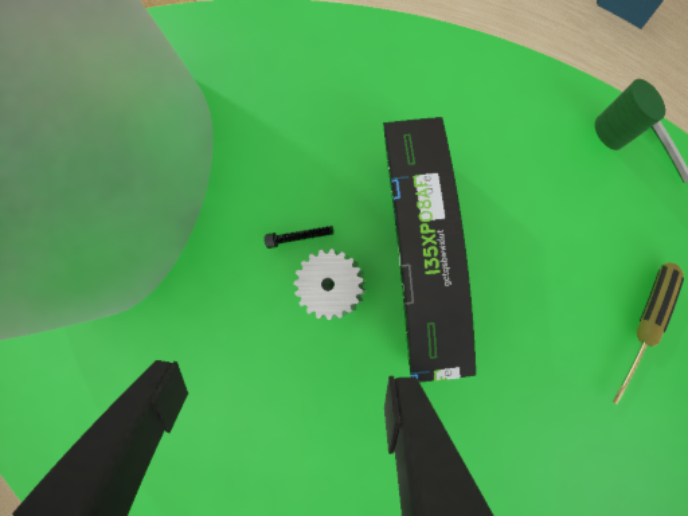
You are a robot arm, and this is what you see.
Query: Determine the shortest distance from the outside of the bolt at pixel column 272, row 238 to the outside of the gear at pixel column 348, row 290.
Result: 0.3 inches.
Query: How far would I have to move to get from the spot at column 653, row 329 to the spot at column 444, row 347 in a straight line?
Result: 5.0 inches.
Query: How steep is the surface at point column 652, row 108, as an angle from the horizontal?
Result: 1 degree.
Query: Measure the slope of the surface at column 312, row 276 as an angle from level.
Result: 0 degrees.
